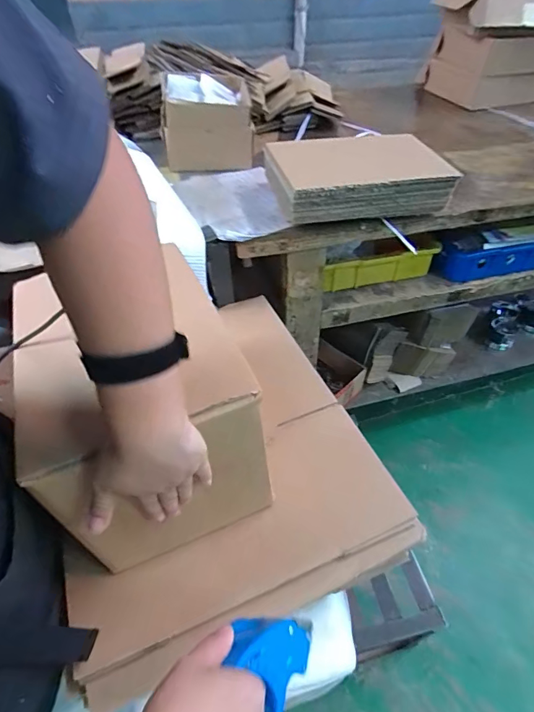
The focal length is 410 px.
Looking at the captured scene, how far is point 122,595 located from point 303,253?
657mm

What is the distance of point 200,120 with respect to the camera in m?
0.92

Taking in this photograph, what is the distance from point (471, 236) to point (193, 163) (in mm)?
681

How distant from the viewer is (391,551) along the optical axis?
1.688ft

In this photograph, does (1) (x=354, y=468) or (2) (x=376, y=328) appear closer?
(1) (x=354, y=468)

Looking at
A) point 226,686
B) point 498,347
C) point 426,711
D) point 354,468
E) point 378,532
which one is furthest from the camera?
point 498,347

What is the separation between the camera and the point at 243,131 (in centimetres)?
92.9

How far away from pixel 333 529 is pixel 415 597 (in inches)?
17.42

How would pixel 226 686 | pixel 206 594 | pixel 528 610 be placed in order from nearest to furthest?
pixel 226 686, pixel 206 594, pixel 528 610

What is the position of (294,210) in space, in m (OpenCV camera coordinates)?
(0.051, -0.253, 0.761)

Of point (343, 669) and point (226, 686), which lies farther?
point (343, 669)

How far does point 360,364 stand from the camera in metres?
1.19

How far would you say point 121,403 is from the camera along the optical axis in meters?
0.30

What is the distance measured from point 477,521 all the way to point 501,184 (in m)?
0.89

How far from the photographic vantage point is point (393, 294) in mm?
1011

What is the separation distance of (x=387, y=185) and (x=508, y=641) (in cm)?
108.0

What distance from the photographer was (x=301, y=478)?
580mm

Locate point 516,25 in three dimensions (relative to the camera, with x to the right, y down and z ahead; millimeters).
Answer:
(663, -863, 1156)

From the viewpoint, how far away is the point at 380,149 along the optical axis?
0.87 meters

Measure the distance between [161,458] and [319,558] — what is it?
29.1 centimetres

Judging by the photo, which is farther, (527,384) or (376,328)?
(527,384)

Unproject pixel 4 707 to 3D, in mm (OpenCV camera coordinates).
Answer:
(-250, 337, 374)

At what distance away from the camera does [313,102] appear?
1.16 m
